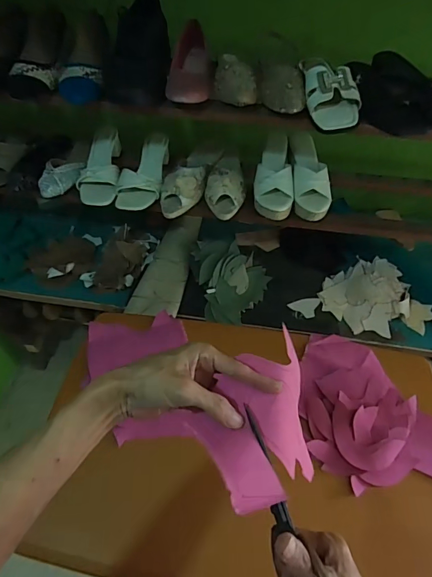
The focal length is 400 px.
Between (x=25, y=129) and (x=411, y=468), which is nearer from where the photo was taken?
(x=411, y=468)

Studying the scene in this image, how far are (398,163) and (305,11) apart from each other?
18.47 inches

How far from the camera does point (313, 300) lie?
40.09 inches

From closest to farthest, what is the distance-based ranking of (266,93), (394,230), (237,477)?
(237,477), (266,93), (394,230)

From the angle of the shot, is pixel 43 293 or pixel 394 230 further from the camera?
pixel 43 293

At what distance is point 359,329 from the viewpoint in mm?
982

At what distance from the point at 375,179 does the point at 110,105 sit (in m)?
0.655

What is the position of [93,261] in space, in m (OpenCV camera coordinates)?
(-0.342, -0.075, 1.122)

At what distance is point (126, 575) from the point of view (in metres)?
0.665

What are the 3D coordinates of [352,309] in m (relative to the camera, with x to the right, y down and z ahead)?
(0.338, 0.052, 0.998)

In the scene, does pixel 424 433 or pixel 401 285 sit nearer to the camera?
pixel 424 433

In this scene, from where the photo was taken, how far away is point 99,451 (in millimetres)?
712

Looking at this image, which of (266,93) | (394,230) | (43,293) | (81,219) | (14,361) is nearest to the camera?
(266,93)

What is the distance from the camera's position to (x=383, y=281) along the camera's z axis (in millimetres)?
987

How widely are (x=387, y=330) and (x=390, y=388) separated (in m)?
0.223

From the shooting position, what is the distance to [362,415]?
29.29 inches

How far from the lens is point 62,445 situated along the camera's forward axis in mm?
343

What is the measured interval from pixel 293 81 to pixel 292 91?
0.104ft

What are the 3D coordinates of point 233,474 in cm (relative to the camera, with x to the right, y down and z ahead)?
(1.5, 15.7, 33.9)

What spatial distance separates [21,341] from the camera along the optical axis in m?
1.357

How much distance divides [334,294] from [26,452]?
0.837 meters

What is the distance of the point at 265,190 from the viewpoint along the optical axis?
0.845 meters

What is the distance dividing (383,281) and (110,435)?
71.3 cm
